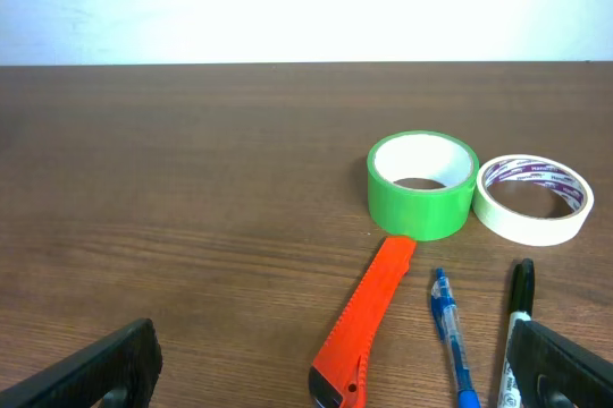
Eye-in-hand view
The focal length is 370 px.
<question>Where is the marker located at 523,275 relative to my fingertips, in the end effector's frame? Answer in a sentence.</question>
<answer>Move the gripper 5.2 in to the right, 3.4 in down and 5.7 in forward.</answer>
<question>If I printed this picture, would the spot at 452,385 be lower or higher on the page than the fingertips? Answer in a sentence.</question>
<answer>The spot at 452,385 is lower in the picture.</answer>
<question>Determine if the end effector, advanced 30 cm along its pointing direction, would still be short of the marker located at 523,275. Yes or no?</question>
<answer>no</answer>
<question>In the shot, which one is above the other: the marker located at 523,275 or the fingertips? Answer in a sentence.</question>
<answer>In the shot, the marker located at 523,275 is above the fingertips.</answer>
